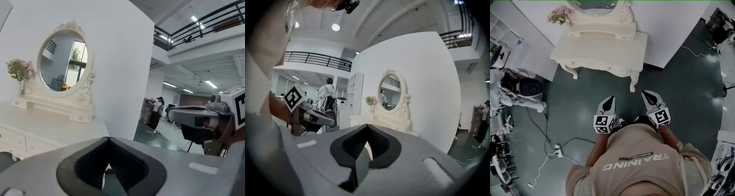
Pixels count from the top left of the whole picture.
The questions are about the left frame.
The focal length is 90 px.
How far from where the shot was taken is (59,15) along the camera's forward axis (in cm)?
54.3

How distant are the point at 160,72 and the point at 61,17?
4176 millimetres

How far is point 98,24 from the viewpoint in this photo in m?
0.708

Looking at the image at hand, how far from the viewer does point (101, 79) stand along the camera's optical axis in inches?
31.53

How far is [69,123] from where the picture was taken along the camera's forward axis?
1.735 ft

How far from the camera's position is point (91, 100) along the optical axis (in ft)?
2.556

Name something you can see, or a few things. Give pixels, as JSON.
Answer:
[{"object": "drawers", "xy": [3, 139]}]

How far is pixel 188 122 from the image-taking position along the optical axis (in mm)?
160

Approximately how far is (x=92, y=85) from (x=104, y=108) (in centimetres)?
25.2

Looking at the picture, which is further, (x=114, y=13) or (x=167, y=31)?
(x=167, y=31)

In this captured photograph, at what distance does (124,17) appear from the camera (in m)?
0.791

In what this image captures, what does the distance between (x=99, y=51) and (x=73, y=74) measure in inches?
12.80

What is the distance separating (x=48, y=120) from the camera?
0.462 metres

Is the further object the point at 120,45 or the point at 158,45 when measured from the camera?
the point at 158,45

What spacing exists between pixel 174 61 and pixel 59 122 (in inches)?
138.06

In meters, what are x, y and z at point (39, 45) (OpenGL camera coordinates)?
(-0.686, 0.461, -0.509)

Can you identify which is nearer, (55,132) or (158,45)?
(55,132)

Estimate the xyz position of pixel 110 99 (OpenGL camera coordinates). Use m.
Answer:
(-0.109, -0.015, -0.868)
